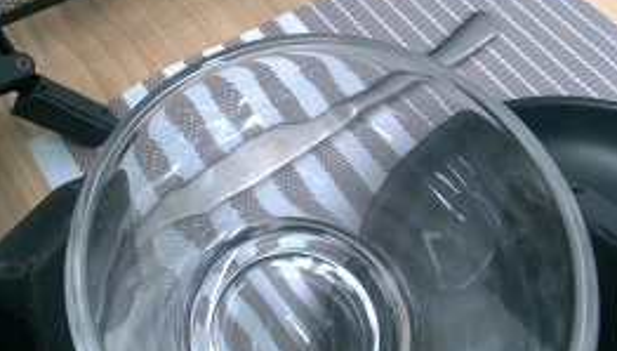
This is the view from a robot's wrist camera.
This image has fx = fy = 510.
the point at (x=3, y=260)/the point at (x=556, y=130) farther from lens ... the point at (x=556, y=130)
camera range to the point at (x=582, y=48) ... 0.288 m
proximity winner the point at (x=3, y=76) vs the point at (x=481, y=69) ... the point at (x=3, y=76)
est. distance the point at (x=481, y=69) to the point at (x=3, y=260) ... 0.254 m
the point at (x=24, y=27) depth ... 0.250 m
